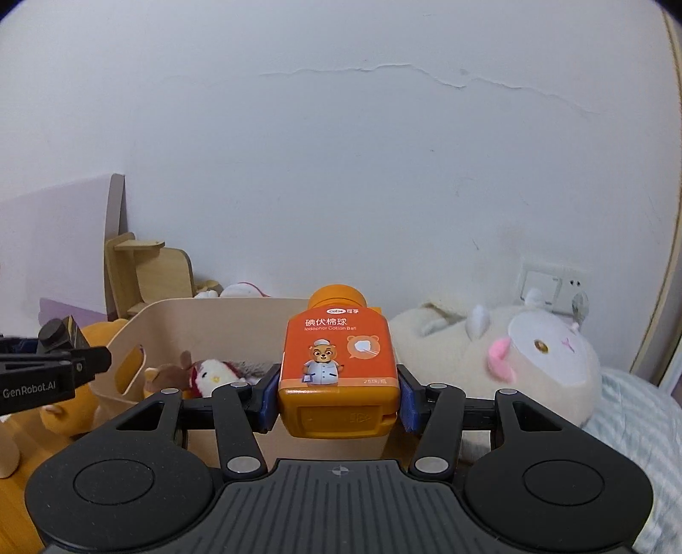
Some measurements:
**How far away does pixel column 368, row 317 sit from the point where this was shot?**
about 14.0 centimetres

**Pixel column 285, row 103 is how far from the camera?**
about 43.5 centimetres

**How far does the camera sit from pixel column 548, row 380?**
about 24.9 centimetres

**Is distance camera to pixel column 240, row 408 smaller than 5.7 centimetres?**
no

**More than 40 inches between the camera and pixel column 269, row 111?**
no

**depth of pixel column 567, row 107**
about 35.3 centimetres

